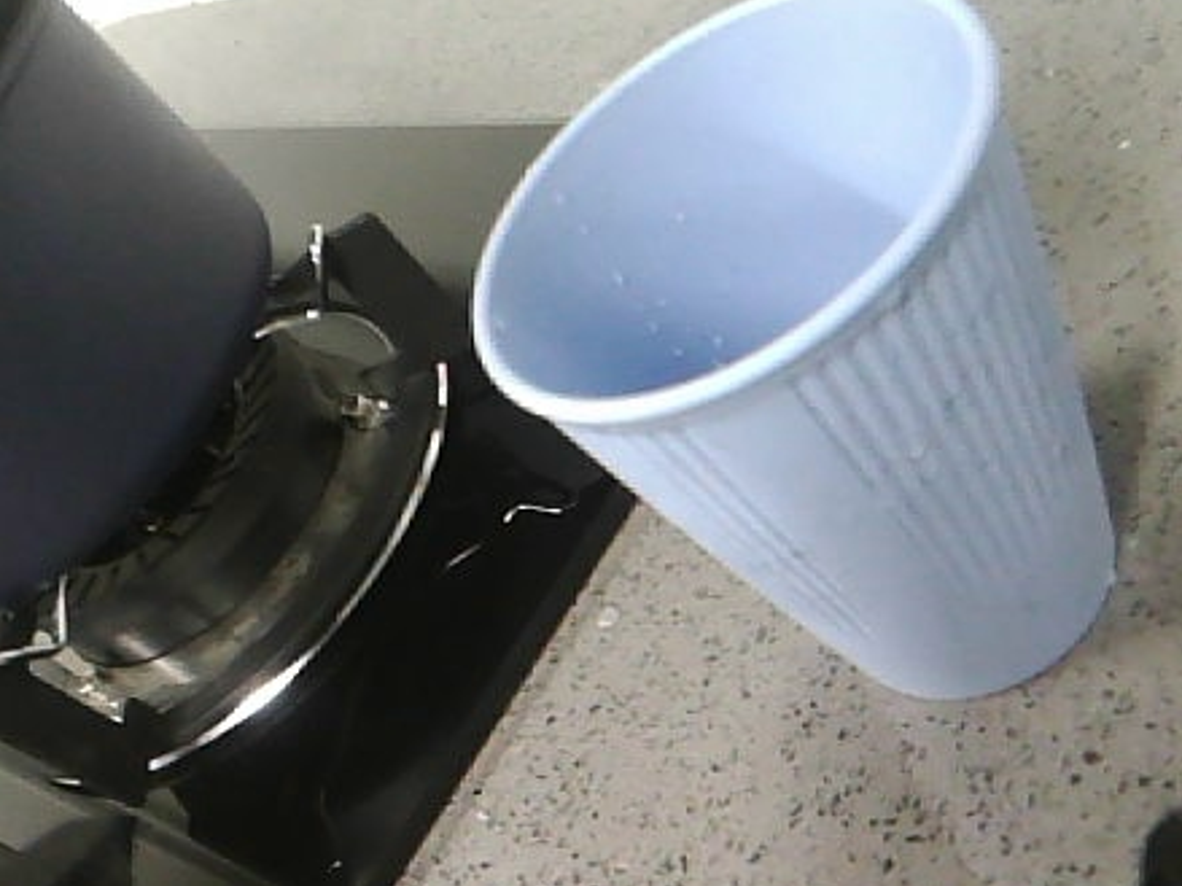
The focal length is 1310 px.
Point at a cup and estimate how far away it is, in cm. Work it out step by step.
Position in the image: (766, 276)
Endpoints: (693, 27), (853, 662)
Span in the image = √((853 − 693)² + (662 − 27)²) = 655 px
Physical span ≈ 11.0 cm
Depth = focal length × physical span ÷ span in the image = 1310 × 11.0 ÷ 655 = 22.0 cm
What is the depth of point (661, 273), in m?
0.220
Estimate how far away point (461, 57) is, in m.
0.527
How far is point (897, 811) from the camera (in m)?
0.239
